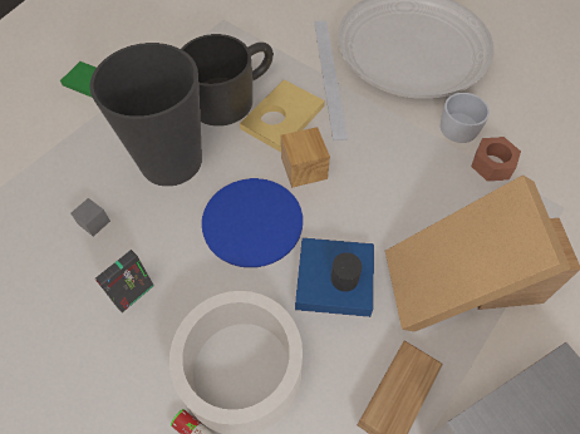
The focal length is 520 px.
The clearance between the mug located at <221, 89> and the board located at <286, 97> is 0.6 cm.
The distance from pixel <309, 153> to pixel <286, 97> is 10.3 cm.
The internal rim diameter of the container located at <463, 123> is 4.1 cm.
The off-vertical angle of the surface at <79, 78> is 90 deg.
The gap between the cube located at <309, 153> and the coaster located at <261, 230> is 0.6 cm.
